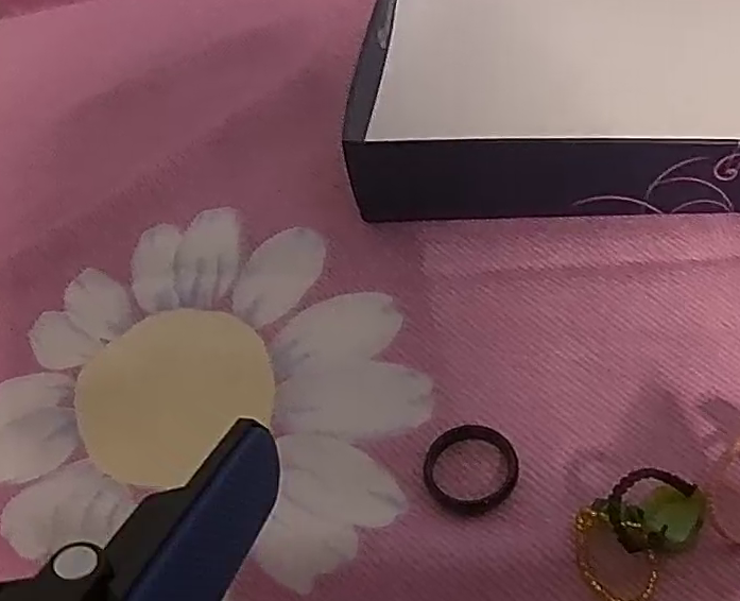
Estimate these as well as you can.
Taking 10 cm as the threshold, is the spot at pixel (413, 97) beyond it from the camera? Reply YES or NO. YES
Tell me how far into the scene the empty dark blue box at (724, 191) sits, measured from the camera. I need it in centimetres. 17.5 cm
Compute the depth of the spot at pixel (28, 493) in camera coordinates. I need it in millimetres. 164 mm
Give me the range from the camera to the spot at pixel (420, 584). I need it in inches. 5.3 in
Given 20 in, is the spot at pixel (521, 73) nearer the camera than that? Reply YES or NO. YES
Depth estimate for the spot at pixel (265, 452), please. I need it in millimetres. 114 mm
